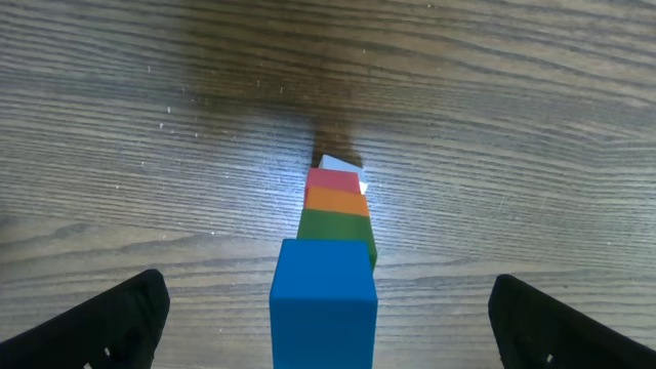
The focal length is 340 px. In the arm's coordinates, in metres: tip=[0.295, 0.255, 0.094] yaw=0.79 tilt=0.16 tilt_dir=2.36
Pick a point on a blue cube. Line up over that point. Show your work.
Blue cube: at (323, 274)
Going straight down, the gripper lands at: (327, 291)
Offset right in the picture ≈ -0.001 m
Offset up in the picture ≈ 0.008 m
Picture right, in the arm's axes = (cos(yaw), sin(yaw)) = (cos(0.79), sin(0.79)) = (0.704, 0.710)
Picture up, in the arm's axes = (-sin(yaw), cos(yaw)) = (-0.710, 0.704)
Move = offset right × picture right + offset up × picture up = -0.001 × (0.704, 0.710) + 0.008 × (-0.710, 0.704) = (-0.006, 0.005) m
New position = tip + move = (0.295, 0.255) + (-0.006, 0.005) = (0.289, 0.260) m
Length of the move = √((-0.006)² + 0.005²) = 0.008 m
Lined up already (within 0.02 m)? 0.008 < 0.02, so yes
